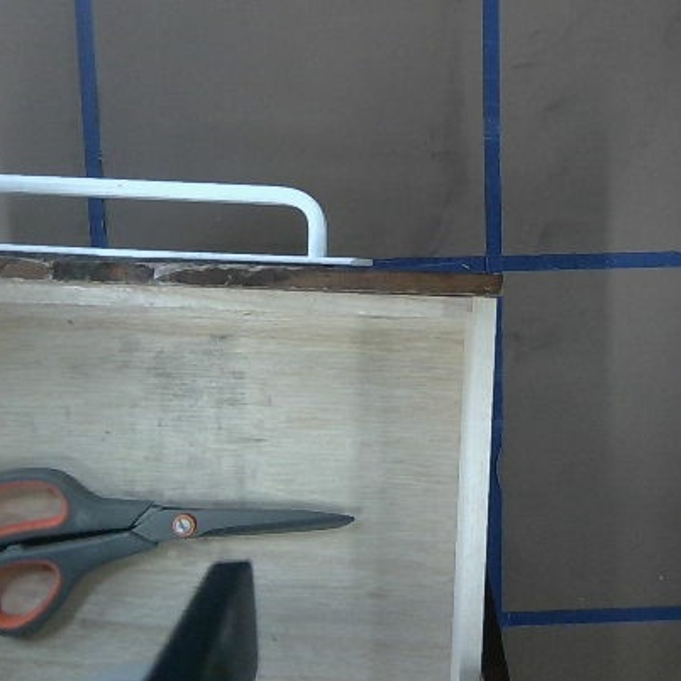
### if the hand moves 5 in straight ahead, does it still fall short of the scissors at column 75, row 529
Yes

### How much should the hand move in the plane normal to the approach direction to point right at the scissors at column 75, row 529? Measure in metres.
0.182 left / 0.077 down

